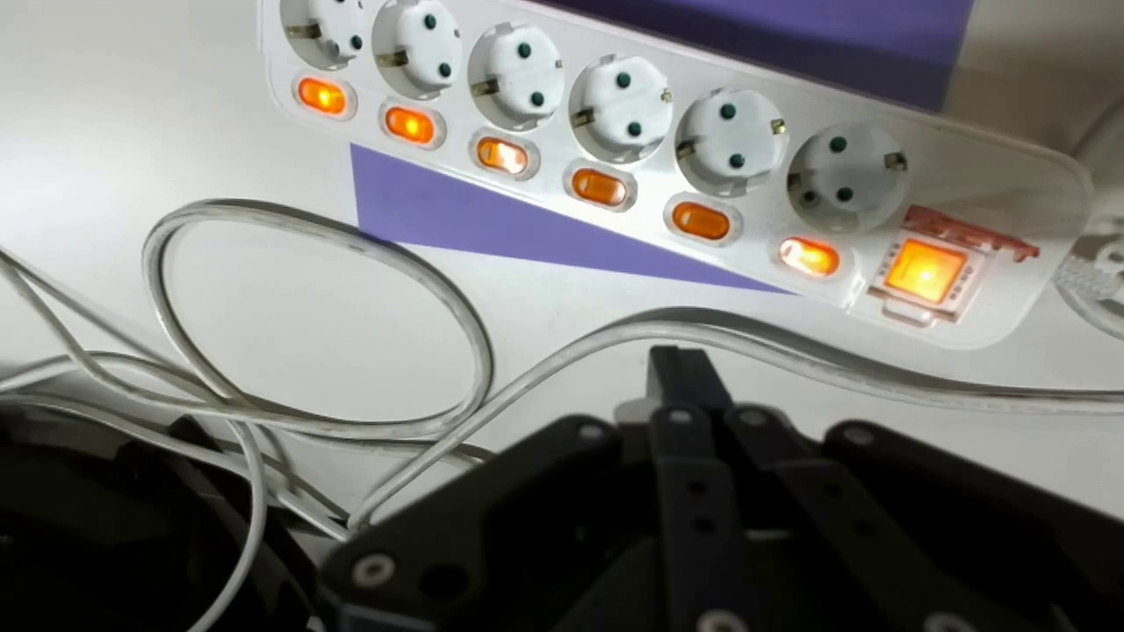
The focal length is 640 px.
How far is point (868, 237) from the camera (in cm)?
23.3
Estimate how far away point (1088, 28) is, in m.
0.222
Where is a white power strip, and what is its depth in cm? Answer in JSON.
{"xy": [652, 188], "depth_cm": 24.9}
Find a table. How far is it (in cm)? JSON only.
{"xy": [87, 150], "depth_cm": 37.0}
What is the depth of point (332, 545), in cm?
45.4
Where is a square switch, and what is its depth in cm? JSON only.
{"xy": [925, 269], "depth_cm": 23.1}
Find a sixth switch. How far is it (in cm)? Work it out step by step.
Position in the image: (808, 255)
Endpoints: (780, 247), (839, 267)
Apparent span = √((839 − 780)² + (267 − 247)²) = 62 px
Real span ≈ 2.3 cm
Depth = focal length × real span / apparent span = 640 × 2.3 / 62 = 23.7 cm
